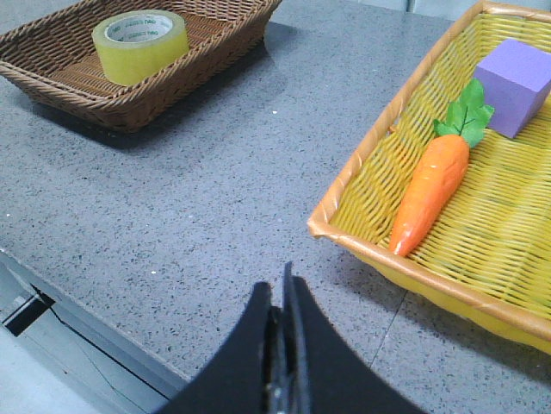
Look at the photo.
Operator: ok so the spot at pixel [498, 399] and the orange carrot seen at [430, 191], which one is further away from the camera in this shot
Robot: The orange carrot seen at [430, 191]
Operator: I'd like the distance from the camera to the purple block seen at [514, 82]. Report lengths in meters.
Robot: Approximately 0.382 meters
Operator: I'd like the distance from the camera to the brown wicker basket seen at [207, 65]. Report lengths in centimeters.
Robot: Approximately 50.4 centimeters
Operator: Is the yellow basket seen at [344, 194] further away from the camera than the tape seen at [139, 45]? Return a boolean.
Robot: False
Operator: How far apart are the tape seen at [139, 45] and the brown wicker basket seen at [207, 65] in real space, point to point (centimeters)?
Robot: Approximately 7.8 centimeters
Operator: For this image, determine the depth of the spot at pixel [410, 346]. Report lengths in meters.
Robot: Approximately 0.287 meters
